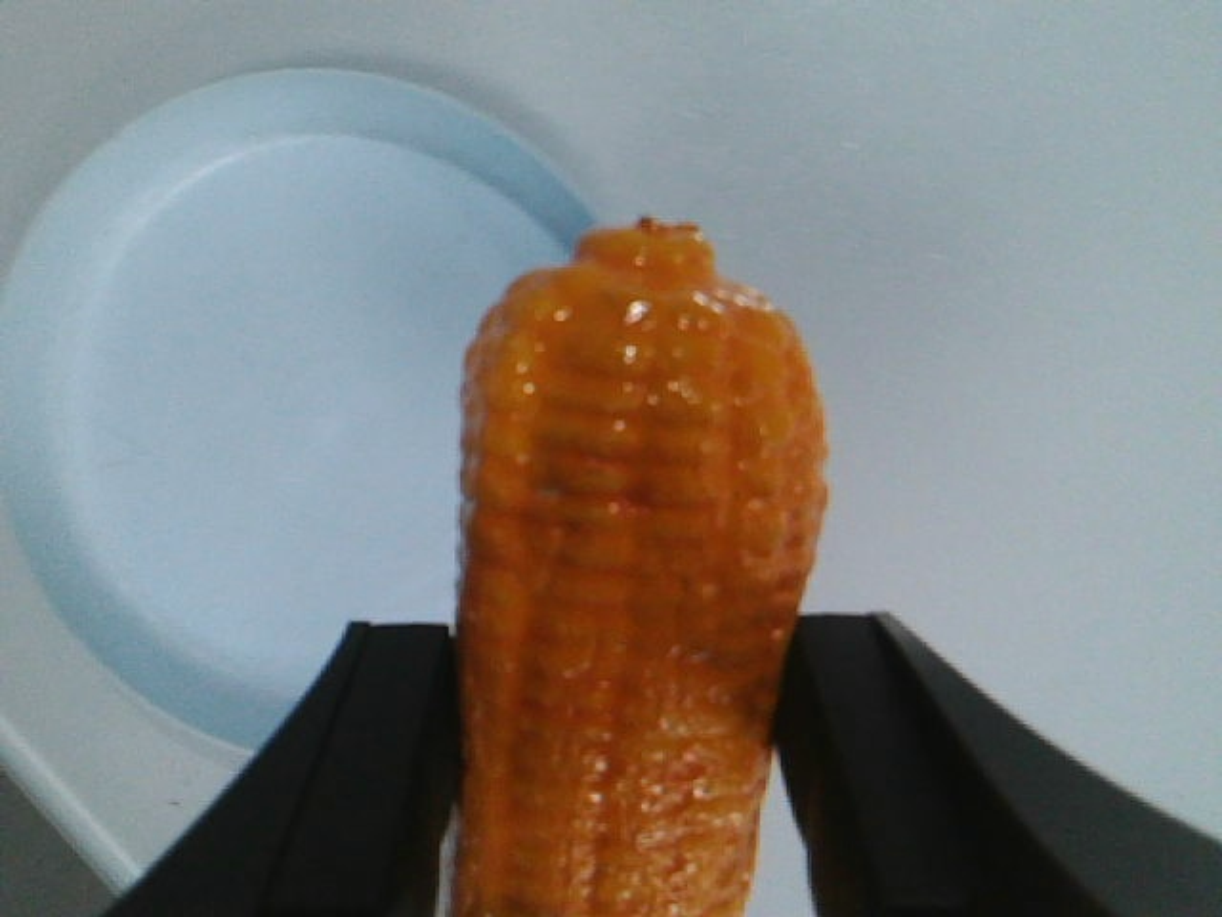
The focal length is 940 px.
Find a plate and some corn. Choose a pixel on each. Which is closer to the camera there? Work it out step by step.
Plate: at (249, 297), depth ~ 26.5 cm
Corn: at (646, 491), depth ~ 9.7 cm
Comparison: 9.7 < 26.5
Closer to the camera: corn
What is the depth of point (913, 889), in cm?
7.5
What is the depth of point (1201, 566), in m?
0.26
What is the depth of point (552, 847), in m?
0.10
